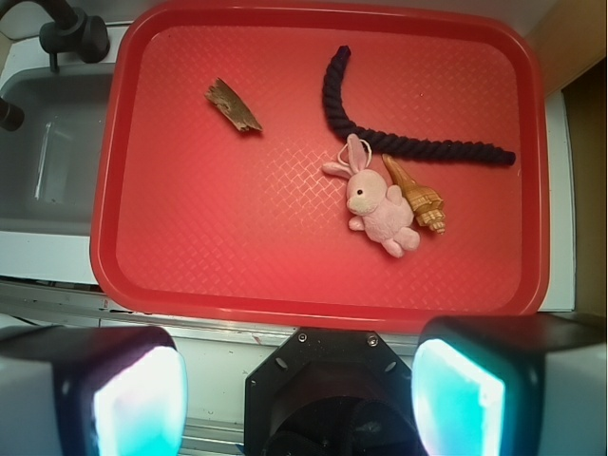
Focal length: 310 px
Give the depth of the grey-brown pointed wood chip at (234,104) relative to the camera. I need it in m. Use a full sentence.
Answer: The depth of the grey-brown pointed wood chip at (234,104) is 0.28 metres.
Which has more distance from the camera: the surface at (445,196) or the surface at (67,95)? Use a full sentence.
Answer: Between the surface at (67,95) and the surface at (445,196), the greater distance from the camera belongs to the surface at (67,95).
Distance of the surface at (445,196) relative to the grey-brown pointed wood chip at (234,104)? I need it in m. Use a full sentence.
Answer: The distance of the grey-brown pointed wood chip at (234,104) from the surface at (445,196) is about 0.20 metres.
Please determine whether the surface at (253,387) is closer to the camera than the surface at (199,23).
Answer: yes
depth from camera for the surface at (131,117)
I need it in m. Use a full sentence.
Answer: In this image, the depth of the surface at (131,117) is roughly 0.30 metres.
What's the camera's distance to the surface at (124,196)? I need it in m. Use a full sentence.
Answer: Looking through the camera, the surface at (124,196) is about 0.29 metres away.
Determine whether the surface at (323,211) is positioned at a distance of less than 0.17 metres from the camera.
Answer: no
